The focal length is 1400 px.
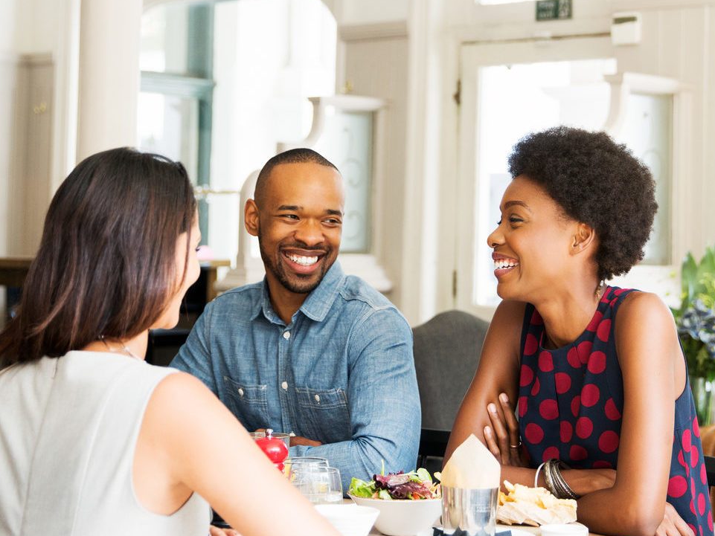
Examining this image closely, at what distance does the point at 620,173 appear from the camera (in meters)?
2.53

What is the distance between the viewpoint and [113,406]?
1678 millimetres

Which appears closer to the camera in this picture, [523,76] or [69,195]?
[69,195]

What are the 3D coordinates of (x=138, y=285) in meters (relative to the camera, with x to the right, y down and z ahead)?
(-0.28, 0.02, 1.79)

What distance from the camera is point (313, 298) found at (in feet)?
9.34

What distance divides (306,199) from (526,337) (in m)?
0.56

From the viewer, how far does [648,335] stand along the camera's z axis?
7.67 feet

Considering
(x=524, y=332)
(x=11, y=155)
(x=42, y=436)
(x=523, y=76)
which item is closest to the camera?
(x=42, y=436)

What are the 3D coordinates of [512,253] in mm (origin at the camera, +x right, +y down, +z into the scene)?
(271, -27, 2490)

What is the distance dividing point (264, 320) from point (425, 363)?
1666 mm

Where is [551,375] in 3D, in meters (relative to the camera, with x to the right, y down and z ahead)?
(0.34, 0.19, 2.52)

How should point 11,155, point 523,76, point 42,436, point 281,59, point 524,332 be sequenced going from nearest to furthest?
1. point 42,436
2. point 524,332
3. point 523,76
4. point 11,155
5. point 281,59

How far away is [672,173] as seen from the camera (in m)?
6.11

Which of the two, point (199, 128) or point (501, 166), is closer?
point (501, 166)

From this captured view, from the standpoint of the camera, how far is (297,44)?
10.6 m

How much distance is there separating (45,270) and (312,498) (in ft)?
1.86

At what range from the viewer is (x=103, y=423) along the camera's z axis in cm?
167

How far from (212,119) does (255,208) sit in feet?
22.7

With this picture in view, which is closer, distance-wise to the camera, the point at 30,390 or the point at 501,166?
the point at 30,390

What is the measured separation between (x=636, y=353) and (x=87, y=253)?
3.24ft

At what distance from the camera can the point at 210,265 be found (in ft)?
22.5

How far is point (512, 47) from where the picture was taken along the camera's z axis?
676 cm

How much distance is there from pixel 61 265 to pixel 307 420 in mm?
1176
